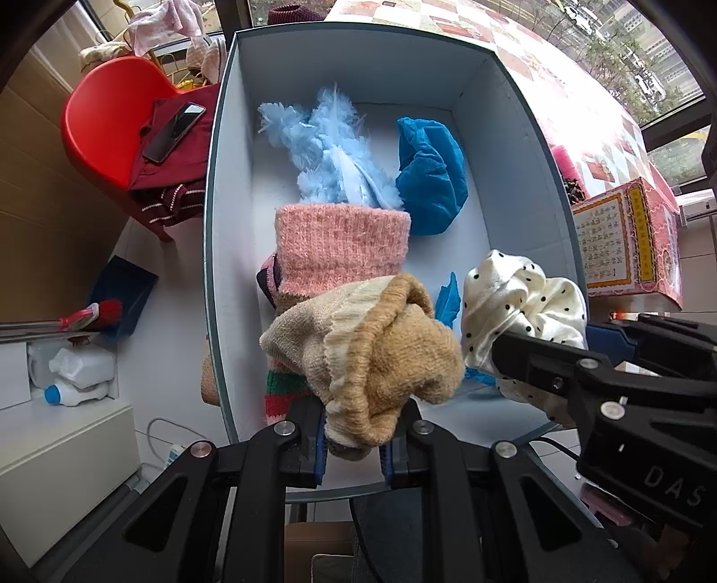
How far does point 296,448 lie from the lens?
0.073m

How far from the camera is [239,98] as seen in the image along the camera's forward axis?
13.8 cm

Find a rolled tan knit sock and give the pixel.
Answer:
(372, 354)

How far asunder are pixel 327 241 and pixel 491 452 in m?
0.111

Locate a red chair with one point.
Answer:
(103, 121)

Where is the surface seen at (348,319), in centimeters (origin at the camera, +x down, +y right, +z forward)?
(0.4, -0.1, 8.2)

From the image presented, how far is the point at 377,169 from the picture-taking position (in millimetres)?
167

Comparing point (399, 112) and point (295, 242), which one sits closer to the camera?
point (295, 242)

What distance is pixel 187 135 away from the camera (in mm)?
427

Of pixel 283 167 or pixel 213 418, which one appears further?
pixel 213 418

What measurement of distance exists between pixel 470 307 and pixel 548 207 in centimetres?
11.0

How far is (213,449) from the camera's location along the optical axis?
0.219ft

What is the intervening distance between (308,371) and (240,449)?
0.115 ft

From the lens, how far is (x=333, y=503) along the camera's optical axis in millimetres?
755

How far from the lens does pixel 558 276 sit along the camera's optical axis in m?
0.146

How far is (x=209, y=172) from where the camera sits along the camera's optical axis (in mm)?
103

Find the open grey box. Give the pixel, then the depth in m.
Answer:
[215, 233], 0.109 m

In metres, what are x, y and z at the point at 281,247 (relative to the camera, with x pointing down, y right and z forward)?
(-0.028, -0.033, 0.125)

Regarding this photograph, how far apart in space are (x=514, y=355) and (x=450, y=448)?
0.054m
